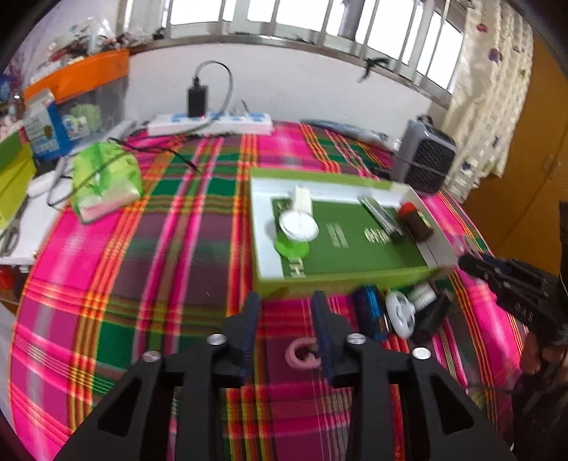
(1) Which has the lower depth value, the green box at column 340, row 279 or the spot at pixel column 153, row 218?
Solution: the green box at column 340, row 279
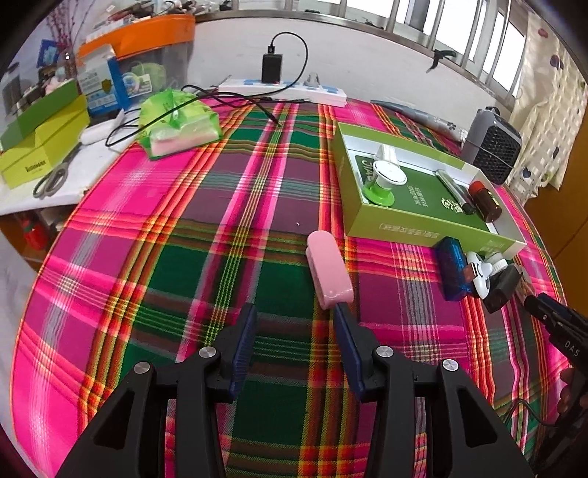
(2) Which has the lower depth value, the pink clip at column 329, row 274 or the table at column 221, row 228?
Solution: the pink clip
